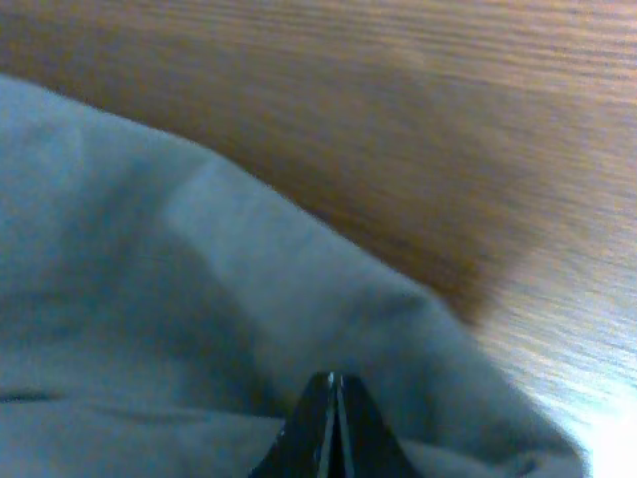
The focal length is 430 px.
1. How far does the surface at x=323, y=179 lie from the point of view of this shot?
approx. 12.3cm
2. What depth would a depth sensor at the camera report for the surface at x=243, y=106?
approx. 13.0cm
3. Tell me the distance from the viewpoint to the surface at x=337, y=357.
approx. 11.9cm
4. If you measured from the camera, would the surface at x=105, y=328 or the surface at x=539, y=391 be closer?
the surface at x=539, y=391
5. Depth reading at the surface at x=155, y=314?
approx. 14.1cm
6. How far are the surface at x=105, y=328 and the surface at x=600, y=223 from each other?
approx. 15.1cm
